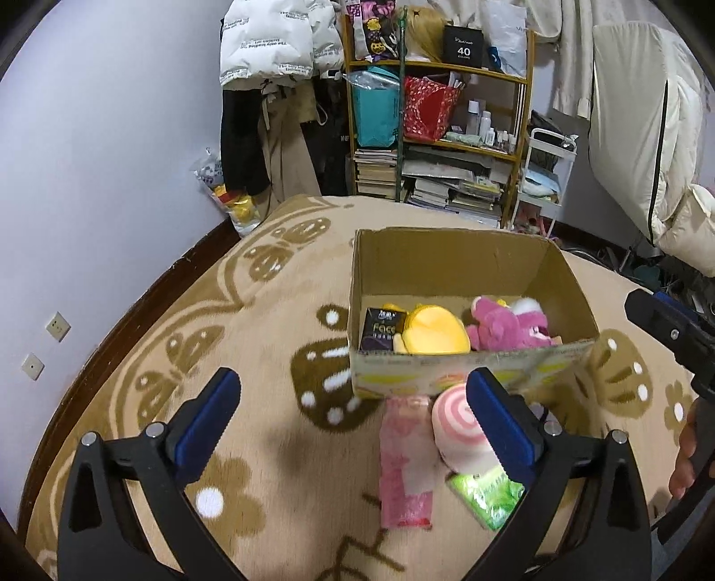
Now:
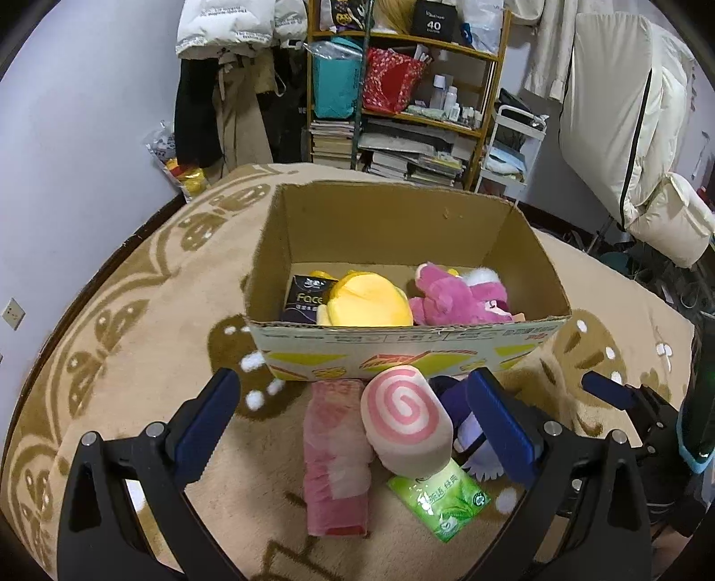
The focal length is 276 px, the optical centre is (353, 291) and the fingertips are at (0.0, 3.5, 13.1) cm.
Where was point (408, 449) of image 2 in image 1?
[470, 451]
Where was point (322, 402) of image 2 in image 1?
[397, 415]
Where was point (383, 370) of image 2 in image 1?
[449, 387]
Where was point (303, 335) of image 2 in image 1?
[395, 361]
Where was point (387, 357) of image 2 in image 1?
[454, 376]
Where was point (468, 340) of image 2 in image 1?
[517, 361]
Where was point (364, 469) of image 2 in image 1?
[431, 470]
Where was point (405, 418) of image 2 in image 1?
[470, 426]
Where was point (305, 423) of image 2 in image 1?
[381, 433]
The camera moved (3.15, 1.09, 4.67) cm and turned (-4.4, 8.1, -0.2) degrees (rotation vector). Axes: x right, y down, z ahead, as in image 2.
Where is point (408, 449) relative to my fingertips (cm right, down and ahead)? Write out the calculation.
Match in image 1: (470, 451)
Lens distortion: too large to triangulate
Depth ~ 14.7 cm
Right of the camera ~ 3.4 cm
Down from the camera ~ 9.7 cm
Offset = (right, down, depth) - fingertips = (3.4, 9.7, 14.7) - (0.0, 3.5, 13.1) = (3.4, 6.2, 1.6) cm
Would the fingertips close on that exact spot? no
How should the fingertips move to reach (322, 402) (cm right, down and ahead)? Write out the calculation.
Match in image 1: (397, 415)
Lens distortion: too large to triangulate
Depth ~ 21.4 cm
Right of the camera ~ -2.5 cm
Down from the camera ~ 9.1 cm
Offset = (right, down, depth) - fingertips = (-2.5, 9.1, 21.4) - (0.0, 3.5, 13.1) = (-2.5, 5.6, 8.3) cm
Would the fingertips close on that exact spot? no
